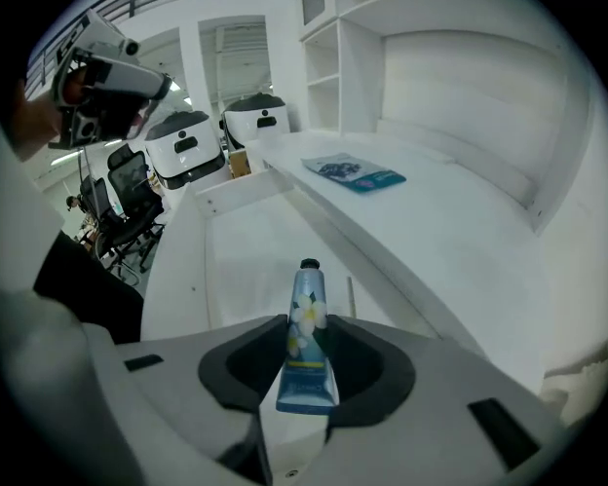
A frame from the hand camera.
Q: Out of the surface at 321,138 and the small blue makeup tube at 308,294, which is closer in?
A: the small blue makeup tube at 308,294
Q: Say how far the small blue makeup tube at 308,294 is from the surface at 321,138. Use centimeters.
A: approximately 54.2 cm
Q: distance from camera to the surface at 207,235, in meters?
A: approximately 0.335 m
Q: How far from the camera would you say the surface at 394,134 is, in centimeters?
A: approximately 50.7 cm
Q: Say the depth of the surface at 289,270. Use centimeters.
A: approximately 24.9 cm
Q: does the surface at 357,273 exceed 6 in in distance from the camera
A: yes
